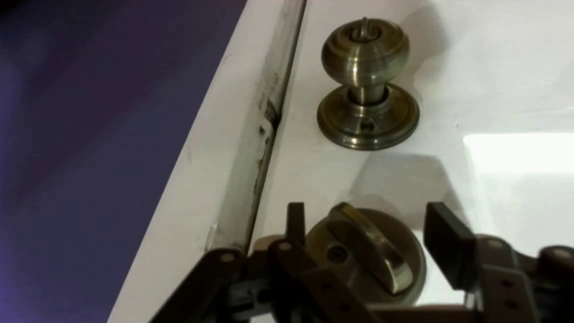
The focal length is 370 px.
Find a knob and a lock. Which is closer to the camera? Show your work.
Knob: at (368, 111), depth ≈ 23.3 cm
Lock: at (361, 243), depth ≈ 16.6 cm
Comparison: 16.6 < 23.3
Answer: lock
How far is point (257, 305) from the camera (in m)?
0.118
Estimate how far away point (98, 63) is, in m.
0.347
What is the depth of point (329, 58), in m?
0.211
